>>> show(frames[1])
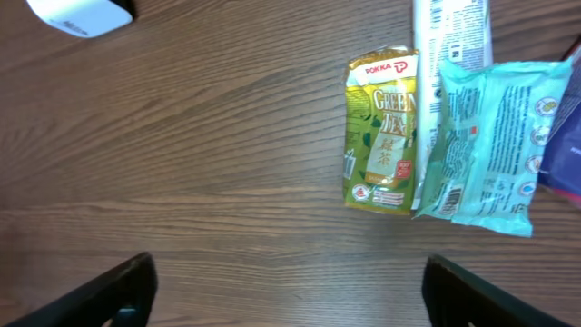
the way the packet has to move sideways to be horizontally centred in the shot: left.
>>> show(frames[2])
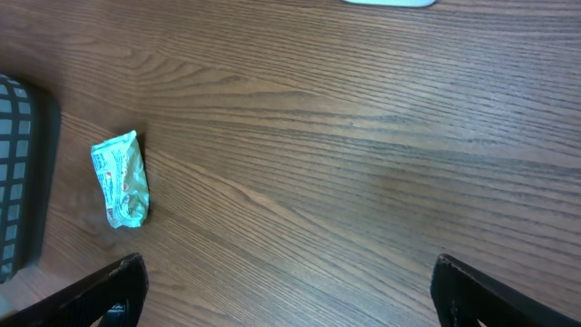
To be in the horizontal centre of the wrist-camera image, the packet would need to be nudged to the right.
